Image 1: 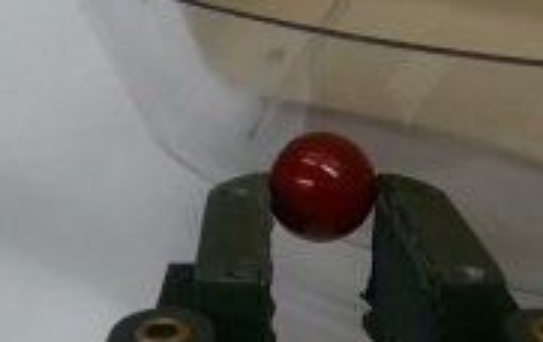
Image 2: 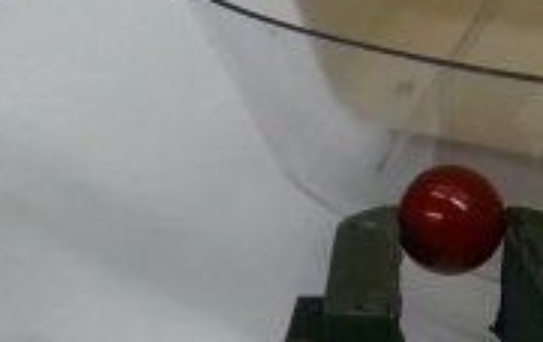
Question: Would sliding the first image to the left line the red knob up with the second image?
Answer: no

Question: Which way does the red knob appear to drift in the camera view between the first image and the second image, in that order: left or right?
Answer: right

